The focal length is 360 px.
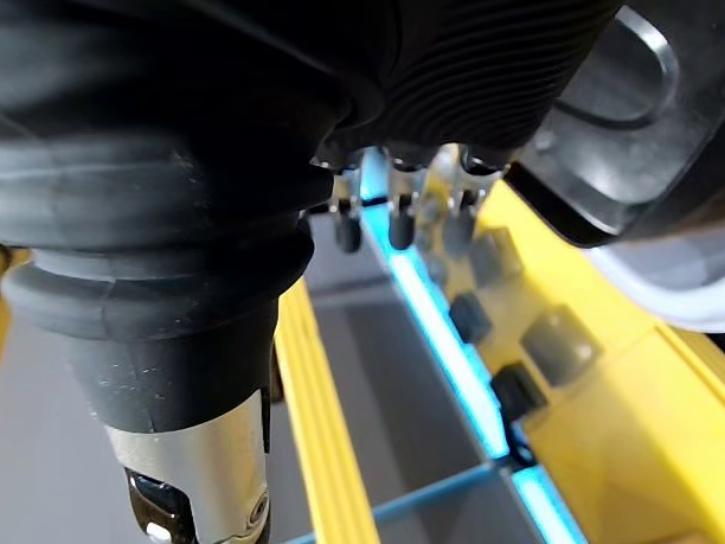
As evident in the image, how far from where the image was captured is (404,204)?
18.1cm

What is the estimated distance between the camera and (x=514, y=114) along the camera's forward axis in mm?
87

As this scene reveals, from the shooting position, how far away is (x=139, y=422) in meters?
0.073

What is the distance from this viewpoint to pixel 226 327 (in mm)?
70

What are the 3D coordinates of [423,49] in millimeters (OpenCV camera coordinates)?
(11, -41, 67)

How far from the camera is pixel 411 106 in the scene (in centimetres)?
8.2

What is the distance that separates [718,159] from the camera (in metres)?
0.180

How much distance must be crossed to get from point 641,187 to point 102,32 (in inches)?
9.90

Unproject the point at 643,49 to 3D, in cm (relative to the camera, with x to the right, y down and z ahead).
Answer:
(14.4, -11.4, 18.8)

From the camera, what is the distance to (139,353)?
65mm

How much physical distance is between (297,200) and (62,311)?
0.042 metres

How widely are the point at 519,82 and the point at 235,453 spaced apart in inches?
4.14

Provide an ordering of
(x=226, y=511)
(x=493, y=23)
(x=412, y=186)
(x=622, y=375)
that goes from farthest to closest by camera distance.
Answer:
(x=622, y=375), (x=412, y=186), (x=226, y=511), (x=493, y=23)

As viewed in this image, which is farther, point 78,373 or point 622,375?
point 622,375

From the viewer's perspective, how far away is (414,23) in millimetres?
62

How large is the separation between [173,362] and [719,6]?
9.88 inches

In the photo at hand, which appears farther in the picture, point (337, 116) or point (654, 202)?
point (654, 202)

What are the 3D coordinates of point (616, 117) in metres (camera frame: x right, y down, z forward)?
(0.145, -0.088, 0.211)

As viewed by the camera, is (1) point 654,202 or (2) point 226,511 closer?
(2) point 226,511

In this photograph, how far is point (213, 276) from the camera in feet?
0.205

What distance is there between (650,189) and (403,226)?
0.141 metres

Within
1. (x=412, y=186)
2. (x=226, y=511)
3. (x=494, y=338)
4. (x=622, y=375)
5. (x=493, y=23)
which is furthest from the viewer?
(x=494, y=338)
